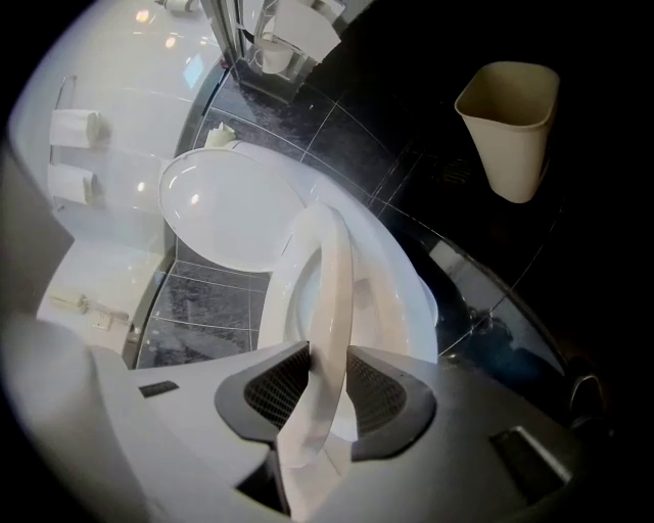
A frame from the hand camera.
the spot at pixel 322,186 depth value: 0.401 m
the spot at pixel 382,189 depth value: 0.710 m
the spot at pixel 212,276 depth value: 0.670 m
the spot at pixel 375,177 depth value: 0.684 m
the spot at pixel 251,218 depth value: 0.402 m
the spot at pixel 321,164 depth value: 0.576 m
